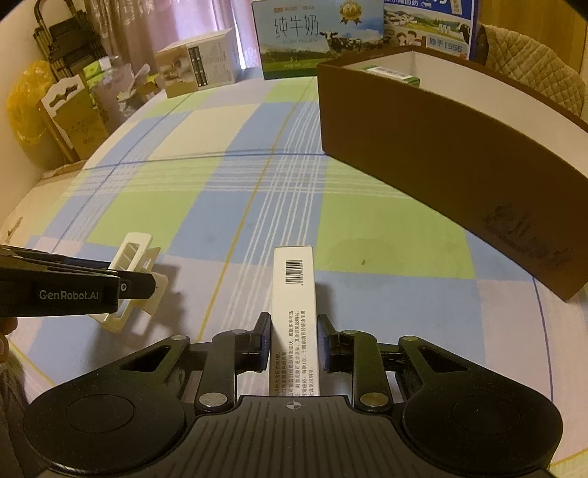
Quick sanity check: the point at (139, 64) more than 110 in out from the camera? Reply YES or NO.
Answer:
NO
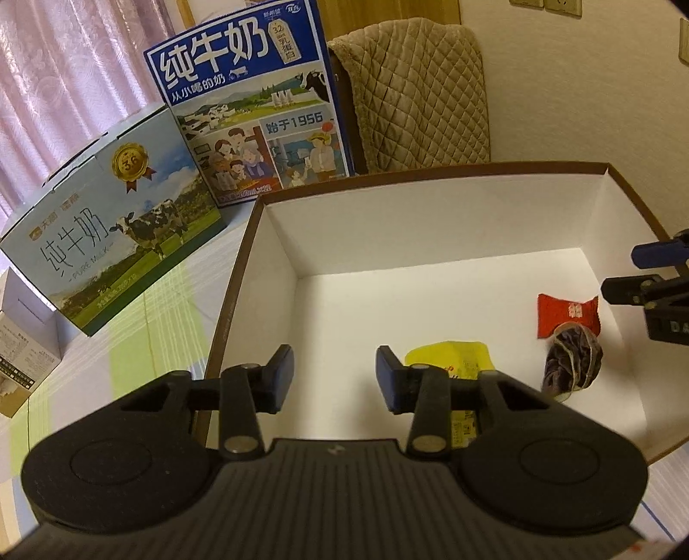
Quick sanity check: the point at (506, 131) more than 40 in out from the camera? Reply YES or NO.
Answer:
NO
